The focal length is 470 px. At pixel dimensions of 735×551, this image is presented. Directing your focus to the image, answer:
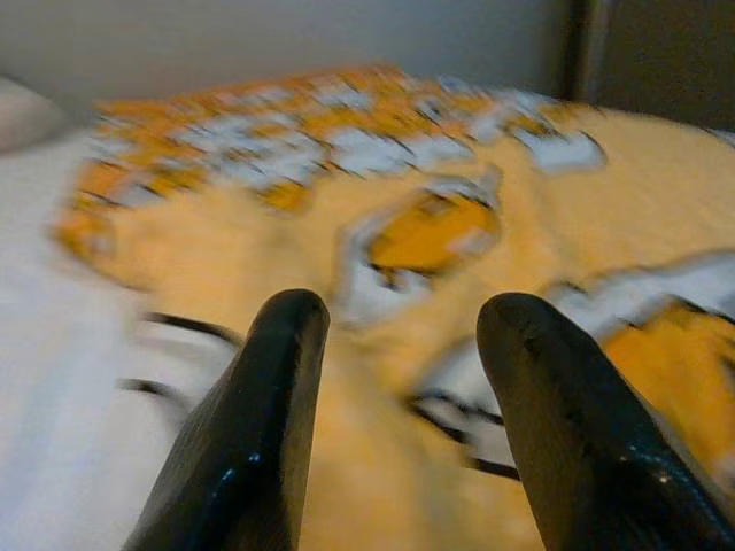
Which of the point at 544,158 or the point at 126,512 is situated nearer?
the point at 126,512

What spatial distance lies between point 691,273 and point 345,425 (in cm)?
28.4

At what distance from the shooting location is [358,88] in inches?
40.11

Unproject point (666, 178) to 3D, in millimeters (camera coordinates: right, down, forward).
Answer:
(302, -96, 469)

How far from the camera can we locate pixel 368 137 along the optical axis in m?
0.712

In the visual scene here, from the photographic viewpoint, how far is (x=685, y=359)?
28.0 centimetres

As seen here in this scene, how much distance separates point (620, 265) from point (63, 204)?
0.657m

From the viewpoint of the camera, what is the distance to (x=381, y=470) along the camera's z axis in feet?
0.658

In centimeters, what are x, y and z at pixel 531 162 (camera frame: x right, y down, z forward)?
(18.3, -12.3, 51.9)

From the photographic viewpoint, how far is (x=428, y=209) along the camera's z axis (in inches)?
17.73

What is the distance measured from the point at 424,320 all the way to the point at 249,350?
0.244 metres

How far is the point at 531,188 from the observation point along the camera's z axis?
46.0cm

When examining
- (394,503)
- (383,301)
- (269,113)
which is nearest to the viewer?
(394,503)

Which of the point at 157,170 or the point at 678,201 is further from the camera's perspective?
the point at 157,170

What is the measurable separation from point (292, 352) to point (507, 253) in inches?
12.64

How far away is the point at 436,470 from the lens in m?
0.233

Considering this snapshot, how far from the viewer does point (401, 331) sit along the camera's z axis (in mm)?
303

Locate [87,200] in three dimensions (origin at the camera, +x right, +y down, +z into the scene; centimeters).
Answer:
(-36.2, -9.5, 60.5)

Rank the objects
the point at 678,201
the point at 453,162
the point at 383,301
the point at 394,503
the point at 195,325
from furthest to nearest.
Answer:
1. the point at 453,162
2. the point at 678,201
3. the point at 383,301
4. the point at 195,325
5. the point at 394,503

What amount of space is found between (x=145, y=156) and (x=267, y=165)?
262 mm

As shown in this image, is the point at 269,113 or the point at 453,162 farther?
the point at 269,113

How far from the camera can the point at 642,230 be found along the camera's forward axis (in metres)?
0.388

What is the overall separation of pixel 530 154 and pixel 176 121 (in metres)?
0.731
